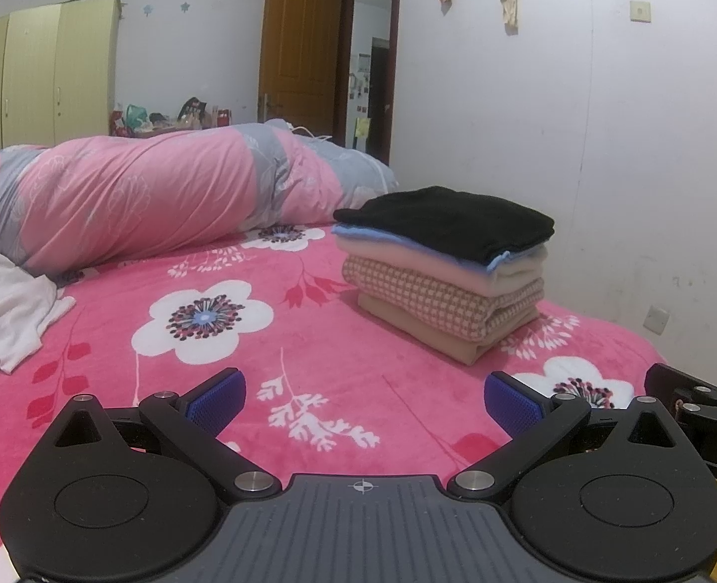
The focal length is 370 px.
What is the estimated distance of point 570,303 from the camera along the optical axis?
1.32 metres

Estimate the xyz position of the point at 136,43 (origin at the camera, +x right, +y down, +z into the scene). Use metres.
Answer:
(-1.473, -1.618, 1.733)

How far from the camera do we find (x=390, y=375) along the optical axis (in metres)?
0.49

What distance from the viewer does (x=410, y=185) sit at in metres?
2.07

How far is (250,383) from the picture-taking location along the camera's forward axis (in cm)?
45.8

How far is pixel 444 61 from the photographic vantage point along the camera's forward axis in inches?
63.05

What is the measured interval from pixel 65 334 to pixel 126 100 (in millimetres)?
2138

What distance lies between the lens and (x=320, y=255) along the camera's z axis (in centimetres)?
87.3

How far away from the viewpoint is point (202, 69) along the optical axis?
2058 mm

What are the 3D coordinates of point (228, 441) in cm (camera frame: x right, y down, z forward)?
(-14.0, 16.1, 36.4)

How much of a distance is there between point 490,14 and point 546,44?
0.35 meters

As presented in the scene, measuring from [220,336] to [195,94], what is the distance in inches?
89.50

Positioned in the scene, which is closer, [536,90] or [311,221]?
[311,221]

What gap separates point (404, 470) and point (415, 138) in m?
1.91

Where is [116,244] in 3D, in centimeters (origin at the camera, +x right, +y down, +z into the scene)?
(-53.7, -10.3, 70.1)

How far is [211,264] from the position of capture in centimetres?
78.3

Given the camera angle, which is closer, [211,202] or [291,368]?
[291,368]

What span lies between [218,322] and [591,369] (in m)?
0.60

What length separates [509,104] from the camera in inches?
53.56

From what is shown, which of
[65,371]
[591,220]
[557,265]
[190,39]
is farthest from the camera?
[190,39]

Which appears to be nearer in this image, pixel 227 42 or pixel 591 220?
pixel 591 220

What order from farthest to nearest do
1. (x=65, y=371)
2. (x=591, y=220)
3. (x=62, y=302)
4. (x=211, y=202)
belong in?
(x=591, y=220), (x=211, y=202), (x=62, y=302), (x=65, y=371)

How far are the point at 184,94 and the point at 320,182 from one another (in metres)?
1.80
